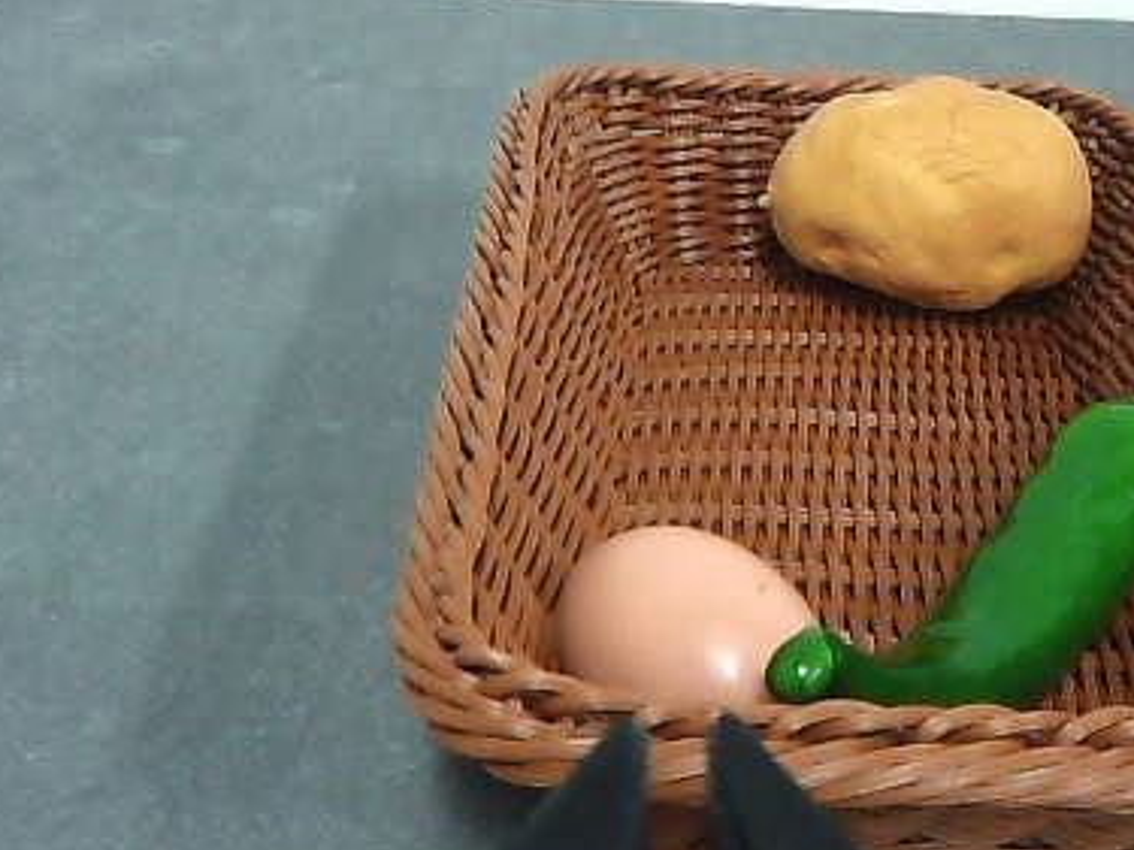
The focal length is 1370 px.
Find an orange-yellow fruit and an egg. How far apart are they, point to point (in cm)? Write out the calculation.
Orange-yellow fruit: at (929, 189), depth ≈ 37.4 cm
Egg: at (684, 618), depth ≈ 24.0 cm
Difference in the image plane ≈ 11.9 cm
Depth difference = 37.4 − 24.0 = 13.4 cm
Straight-line distance = √(difference in the image plane² + depth difference²) = √(11.9² + 13.4²) = 17.9 cm
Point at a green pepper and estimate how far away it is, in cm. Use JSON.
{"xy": [1035, 567], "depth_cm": 27.6}
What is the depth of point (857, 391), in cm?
38.4
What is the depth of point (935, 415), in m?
0.38
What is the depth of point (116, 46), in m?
0.60
